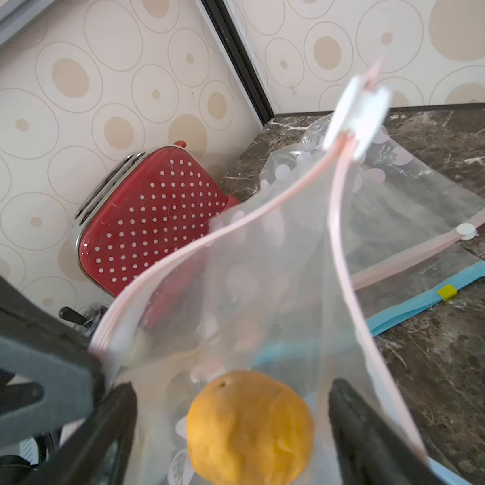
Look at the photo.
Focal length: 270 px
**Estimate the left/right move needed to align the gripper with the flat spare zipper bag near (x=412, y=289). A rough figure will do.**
right: 20 cm

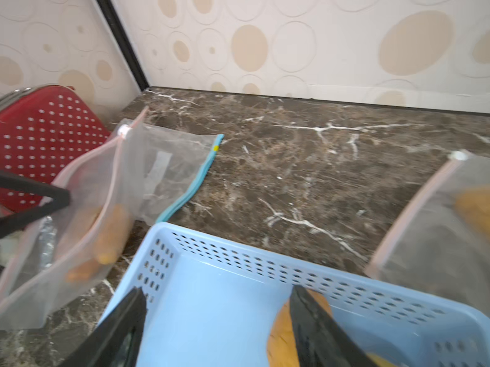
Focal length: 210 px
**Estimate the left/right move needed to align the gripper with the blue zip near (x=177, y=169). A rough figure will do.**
left: 9 cm

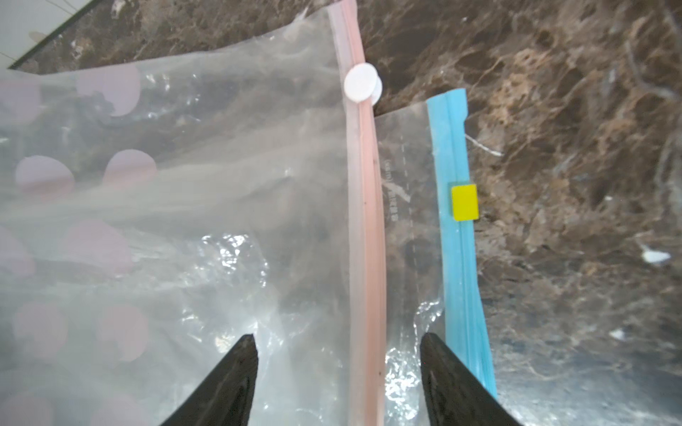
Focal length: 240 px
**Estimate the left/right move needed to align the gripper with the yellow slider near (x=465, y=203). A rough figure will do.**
right: 6 cm

